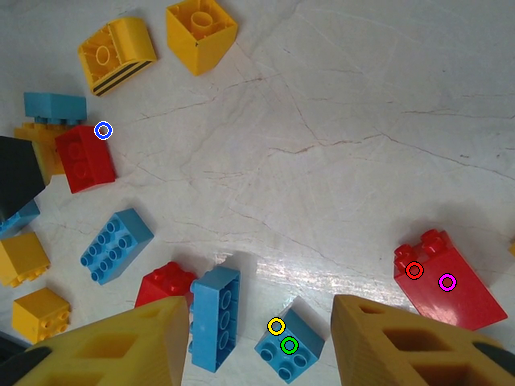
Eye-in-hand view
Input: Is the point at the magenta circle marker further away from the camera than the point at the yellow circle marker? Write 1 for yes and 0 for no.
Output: 0
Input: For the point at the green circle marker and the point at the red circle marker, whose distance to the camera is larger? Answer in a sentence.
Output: Between the point at the green circle marker and the point at the red circle marker, the more distant from the lens is the point at the green circle marker.
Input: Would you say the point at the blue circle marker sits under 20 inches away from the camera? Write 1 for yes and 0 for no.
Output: 1
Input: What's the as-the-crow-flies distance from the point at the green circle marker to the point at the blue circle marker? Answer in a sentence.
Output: A straight line from the point at the green circle marker to the point at the blue circle marker would be 8.7 inches long.
